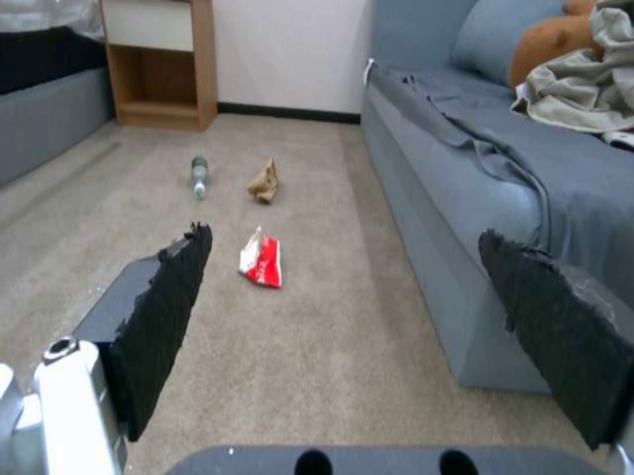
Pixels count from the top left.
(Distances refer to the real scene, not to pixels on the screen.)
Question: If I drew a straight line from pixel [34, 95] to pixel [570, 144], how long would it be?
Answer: 1565 millimeters

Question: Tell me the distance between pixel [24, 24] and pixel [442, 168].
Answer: 1319 millimeters

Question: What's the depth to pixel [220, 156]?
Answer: 1360 millimeters

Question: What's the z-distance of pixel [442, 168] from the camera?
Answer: 642 millimeters

